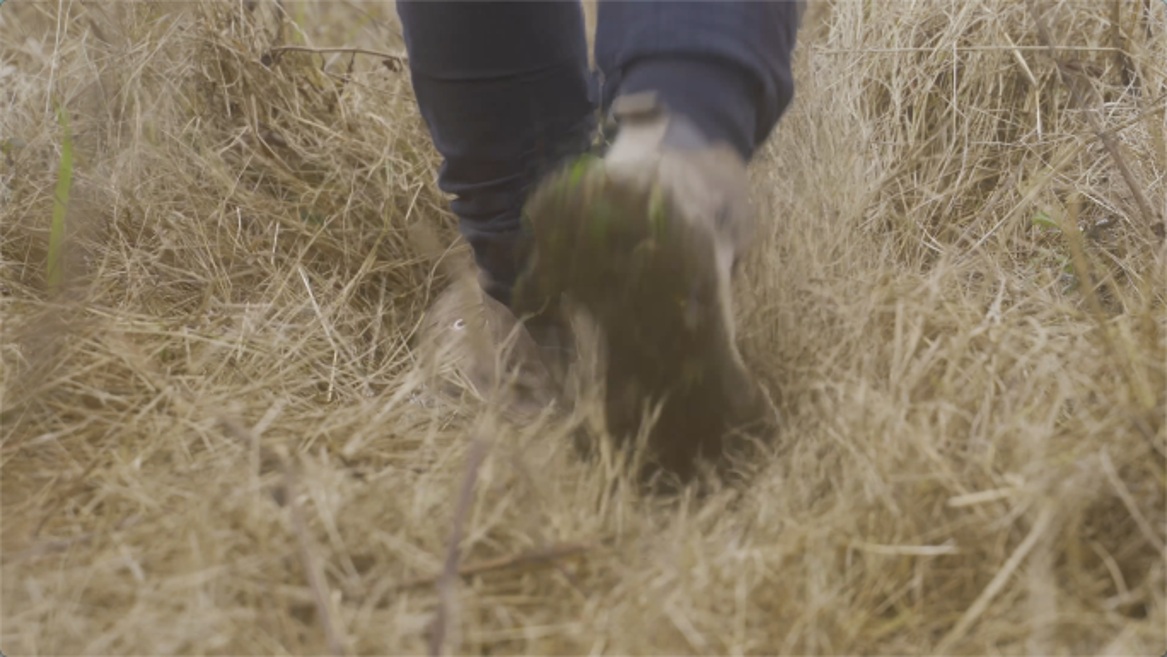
Lengthwise, the thin twig located at x=961, y=50 comes in at around 0.28 meters.
The muddy boot located at x=654, y=279 lies at a distance from the green grass blade located at x=60, y=203 of about 0.50 meters.
The green grass blade located at x=60, y=203 is at a depth of 1.09 meters.
Measured from the camera, the muddy boot located at x=654, y=279 is 0.85 meters away.
